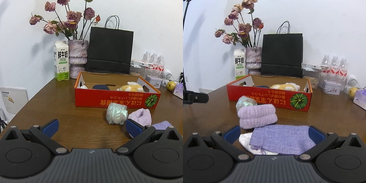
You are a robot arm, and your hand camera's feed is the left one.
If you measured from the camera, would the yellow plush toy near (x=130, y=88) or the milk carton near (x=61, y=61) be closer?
yellow plush toy

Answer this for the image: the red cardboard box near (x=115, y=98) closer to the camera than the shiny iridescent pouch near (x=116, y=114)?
nope

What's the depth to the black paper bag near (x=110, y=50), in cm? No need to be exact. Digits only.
57

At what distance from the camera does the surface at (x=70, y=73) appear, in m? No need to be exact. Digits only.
0.64

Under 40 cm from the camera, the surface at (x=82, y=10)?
nope

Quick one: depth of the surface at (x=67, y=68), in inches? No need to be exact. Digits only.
23

